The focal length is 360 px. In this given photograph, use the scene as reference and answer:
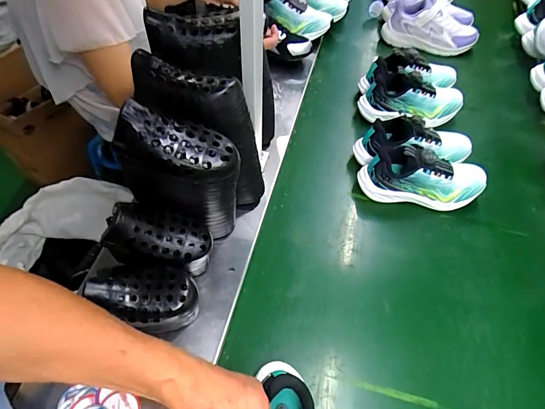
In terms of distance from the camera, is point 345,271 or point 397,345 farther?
point 345,271

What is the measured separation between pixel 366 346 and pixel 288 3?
805 millimetres

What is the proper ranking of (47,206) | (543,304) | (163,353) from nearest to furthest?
(163,353), (543,304), (47,206)

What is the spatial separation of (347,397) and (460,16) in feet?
3.24

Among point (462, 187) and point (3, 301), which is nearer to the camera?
point (3, 301)

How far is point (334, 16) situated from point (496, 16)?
0.61 m

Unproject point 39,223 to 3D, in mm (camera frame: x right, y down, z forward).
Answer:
(-713, 60, 1095)

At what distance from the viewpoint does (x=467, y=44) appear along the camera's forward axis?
961 millimetres

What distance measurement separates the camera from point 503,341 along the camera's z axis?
21.31 inches

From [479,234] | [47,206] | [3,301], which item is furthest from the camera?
[47,206]

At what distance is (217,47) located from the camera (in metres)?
0.50

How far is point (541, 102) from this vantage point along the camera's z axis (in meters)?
0.81

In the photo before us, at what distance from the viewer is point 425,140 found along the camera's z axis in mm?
676

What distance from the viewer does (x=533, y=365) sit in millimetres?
522

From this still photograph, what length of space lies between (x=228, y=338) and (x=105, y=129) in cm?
72.6

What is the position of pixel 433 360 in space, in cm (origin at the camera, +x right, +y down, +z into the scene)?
(23.9, 23.0, 52.8)

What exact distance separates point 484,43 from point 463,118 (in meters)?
0.51

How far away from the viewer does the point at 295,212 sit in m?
0.68

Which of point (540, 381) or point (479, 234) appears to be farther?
point (479, 234)

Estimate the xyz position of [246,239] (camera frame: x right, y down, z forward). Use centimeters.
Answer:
(-4.3, 6.0, 60.3)

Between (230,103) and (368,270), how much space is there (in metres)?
0.36

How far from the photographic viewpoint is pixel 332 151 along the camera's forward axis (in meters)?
0.77

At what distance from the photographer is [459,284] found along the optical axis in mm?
594
